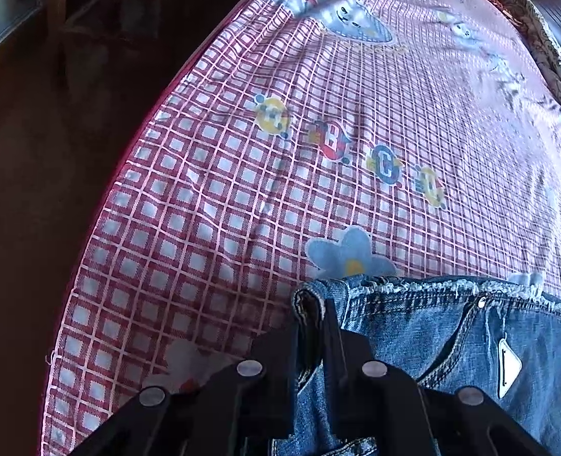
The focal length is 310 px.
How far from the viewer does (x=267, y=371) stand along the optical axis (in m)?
0.079

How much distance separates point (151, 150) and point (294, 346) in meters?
0.127

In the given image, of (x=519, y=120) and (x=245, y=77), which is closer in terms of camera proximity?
(x=245, y=77)

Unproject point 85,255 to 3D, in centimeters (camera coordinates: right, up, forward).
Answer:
(-9.1, -1.2, 12.6)

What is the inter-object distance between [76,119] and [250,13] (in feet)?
2.389

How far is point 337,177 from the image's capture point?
0.197 meters

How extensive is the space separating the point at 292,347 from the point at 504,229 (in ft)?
0.899

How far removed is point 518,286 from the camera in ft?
0.619

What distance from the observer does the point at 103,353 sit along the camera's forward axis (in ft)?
0.374

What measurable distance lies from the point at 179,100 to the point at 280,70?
88 millimetres

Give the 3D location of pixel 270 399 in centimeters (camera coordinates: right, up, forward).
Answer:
(-0.3, -4.2, 6.9)

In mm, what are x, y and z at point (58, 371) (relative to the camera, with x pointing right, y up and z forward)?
(-99, -61, 101)

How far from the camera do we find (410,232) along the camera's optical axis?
0.201 m

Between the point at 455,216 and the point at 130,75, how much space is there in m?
0.952

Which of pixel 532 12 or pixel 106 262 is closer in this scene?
pixel 106 262

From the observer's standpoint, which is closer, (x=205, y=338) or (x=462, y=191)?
(x=205, y=338)

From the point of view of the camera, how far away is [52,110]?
0.690m

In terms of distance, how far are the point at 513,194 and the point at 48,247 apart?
87.0 centimetres

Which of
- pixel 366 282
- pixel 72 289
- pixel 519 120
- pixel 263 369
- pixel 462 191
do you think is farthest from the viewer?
pixel 519 120

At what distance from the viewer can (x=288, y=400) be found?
0.069 metres

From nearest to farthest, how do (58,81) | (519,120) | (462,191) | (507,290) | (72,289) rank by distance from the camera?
(72,289) < (507,290) < (462,191) < (519,120) < (58,81)

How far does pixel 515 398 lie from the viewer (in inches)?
6.49

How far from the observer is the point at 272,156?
0.609 ft
